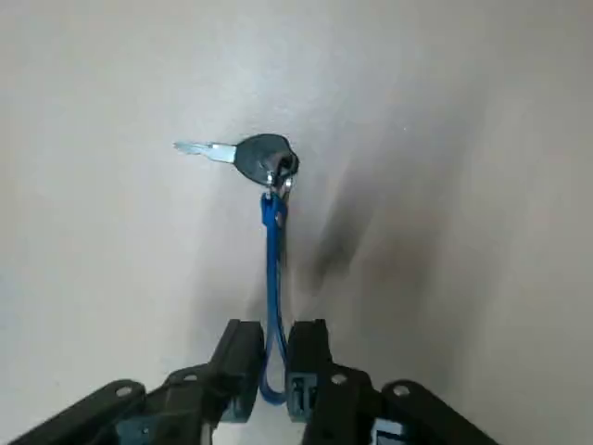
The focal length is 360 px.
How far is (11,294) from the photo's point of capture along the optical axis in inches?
8.04

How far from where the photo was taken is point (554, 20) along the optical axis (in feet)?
0.588

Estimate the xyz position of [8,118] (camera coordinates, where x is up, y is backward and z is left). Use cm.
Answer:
(5.8, -18.9, 15.5)

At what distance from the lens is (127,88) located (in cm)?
18.6

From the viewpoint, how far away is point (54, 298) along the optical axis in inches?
8.04

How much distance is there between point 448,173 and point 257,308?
0.129 m

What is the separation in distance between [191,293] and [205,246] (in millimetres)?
29

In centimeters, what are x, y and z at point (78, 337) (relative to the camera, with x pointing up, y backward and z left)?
(-6.5, -20.8, 12.9)

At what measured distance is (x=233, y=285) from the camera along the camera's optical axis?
7.94 inches

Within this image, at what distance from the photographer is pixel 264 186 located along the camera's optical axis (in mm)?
193

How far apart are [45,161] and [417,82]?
20.3cm

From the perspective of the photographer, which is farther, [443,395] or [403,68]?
[443,395]

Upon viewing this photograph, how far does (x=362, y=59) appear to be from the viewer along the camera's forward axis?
0.601 feet

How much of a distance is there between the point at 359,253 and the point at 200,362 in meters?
0.112

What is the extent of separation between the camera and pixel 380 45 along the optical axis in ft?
0.597

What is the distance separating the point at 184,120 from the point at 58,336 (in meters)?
0.145

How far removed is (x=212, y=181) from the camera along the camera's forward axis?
0.193 m

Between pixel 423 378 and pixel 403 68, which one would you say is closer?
pixel 403 68

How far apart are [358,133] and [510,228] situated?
3.89 inches

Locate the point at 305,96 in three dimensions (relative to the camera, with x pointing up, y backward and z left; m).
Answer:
(0.067, -0.186, -0.003)
